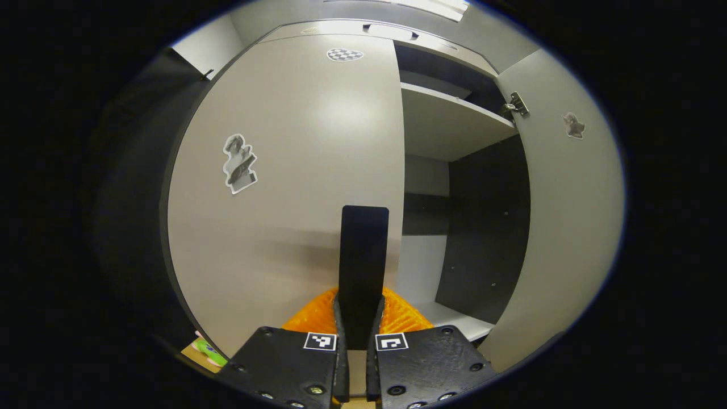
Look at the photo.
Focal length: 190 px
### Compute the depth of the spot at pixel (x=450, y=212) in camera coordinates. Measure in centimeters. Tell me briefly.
It's about 44.9 centimeters away.

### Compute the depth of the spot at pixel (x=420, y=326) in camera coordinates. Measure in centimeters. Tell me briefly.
It's about 7.7 centimeters away.

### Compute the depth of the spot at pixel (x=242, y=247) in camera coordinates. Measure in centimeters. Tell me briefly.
It's about 12.4 centimeters away.

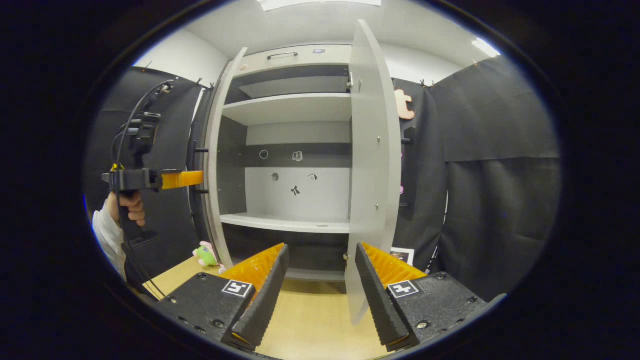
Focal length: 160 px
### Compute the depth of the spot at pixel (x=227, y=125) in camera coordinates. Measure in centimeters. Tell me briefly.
It's about 51.8 centimeters away.

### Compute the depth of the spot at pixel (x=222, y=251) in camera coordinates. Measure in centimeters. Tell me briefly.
It's about 48.2 centimeters away.

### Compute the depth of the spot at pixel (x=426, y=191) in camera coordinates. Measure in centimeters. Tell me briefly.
It's about 92.0 centimeters away.

